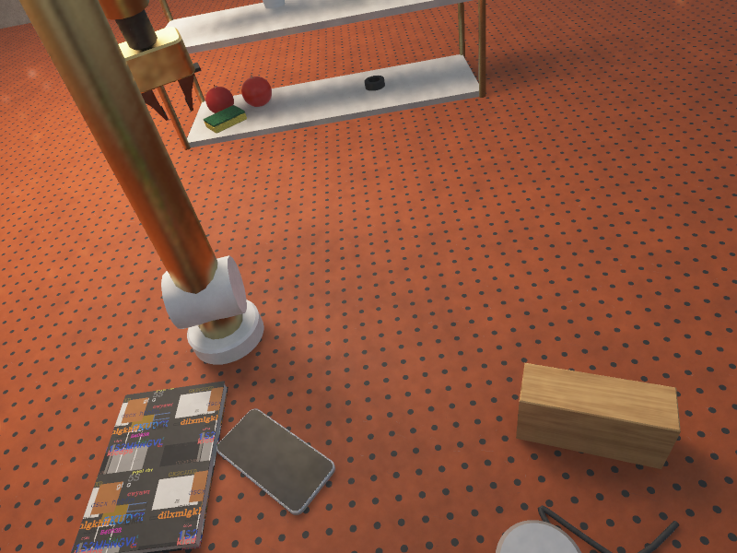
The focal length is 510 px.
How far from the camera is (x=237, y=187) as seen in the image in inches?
45.36

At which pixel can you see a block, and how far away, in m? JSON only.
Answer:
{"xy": [598, 415], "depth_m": 0.537}

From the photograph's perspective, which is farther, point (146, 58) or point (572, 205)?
point (572, 205)

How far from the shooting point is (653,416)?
527 mm

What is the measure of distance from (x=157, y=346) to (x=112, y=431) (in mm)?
163

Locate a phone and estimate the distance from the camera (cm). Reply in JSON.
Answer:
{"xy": [276, 461], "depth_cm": 64.0}

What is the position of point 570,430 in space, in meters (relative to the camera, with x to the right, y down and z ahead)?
(0.228, 0.174, 0.572)

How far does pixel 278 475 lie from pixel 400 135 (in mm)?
841

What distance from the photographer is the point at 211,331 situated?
2.491ft

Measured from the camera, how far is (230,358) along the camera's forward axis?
769 mm

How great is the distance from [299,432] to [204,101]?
1.17 metres

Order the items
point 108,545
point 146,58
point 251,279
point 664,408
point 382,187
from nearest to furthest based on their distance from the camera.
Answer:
point 664,408, point 108,545, point 146,58, point 251,279, point 382,187

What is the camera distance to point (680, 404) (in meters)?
0.62

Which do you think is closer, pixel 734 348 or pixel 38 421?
pixel 734 348

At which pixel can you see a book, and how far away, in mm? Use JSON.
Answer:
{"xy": [156, 473], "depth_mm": 645}

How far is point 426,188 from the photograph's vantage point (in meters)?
1.03

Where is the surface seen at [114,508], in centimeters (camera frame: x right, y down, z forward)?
(-31.0, 28.3, 62.0)

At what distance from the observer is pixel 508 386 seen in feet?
2.21

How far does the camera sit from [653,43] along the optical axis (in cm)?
135.4

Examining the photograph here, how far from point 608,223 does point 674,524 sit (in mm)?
504
